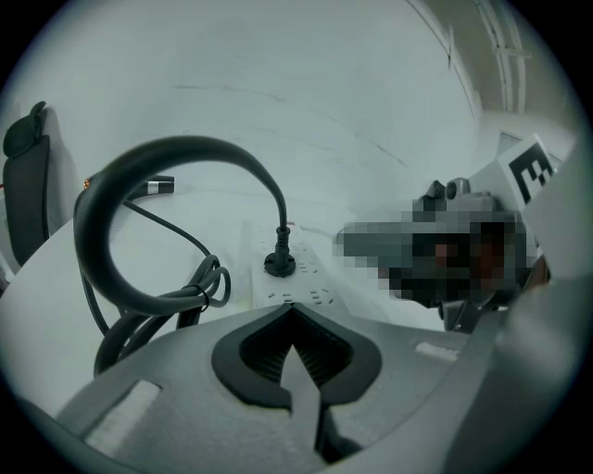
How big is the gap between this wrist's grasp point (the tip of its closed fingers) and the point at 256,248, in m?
0.094

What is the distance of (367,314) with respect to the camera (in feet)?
0.509

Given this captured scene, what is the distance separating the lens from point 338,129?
40.9 centimetres

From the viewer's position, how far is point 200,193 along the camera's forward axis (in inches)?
13.82

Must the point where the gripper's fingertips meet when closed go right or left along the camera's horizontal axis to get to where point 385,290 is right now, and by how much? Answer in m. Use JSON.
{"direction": "right", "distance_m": 0.145}

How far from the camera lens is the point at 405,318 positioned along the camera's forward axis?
154 millimetres

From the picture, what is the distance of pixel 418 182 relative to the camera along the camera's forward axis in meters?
0.691

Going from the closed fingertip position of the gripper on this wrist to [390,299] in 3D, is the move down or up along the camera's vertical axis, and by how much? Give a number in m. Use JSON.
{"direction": "down", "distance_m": 0.049}

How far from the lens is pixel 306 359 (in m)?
0.084

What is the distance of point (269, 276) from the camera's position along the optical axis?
0.142 m

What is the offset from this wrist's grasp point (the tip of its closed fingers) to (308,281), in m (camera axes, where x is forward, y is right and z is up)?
(0.036, 0.007, 0.003)

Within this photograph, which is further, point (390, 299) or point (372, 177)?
point (372, 177)

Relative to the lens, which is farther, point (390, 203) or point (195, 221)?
point (390, 203)

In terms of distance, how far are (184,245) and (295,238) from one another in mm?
168

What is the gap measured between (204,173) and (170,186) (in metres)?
0.111

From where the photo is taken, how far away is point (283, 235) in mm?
133

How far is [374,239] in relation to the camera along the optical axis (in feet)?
0.293

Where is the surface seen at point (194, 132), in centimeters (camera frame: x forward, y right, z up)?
(28.9, -28.3, 28.9)

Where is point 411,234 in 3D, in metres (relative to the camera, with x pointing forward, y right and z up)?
(0.071, 0.072, 0.000)

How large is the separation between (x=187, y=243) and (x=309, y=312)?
198mm

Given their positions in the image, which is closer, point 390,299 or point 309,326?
point 309,326

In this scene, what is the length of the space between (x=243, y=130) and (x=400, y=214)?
977 millimetres

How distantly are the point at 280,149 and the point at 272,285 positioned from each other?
0.416m

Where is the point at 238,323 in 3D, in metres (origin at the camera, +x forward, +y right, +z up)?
(0.073, -0.034, -0.054)

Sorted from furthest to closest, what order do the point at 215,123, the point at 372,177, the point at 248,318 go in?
1. the point at 372,177
2. the point at 215,123
3. the point at 248,318

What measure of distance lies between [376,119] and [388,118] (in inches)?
3.13

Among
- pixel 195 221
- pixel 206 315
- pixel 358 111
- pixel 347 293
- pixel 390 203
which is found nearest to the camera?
pixel 206 315
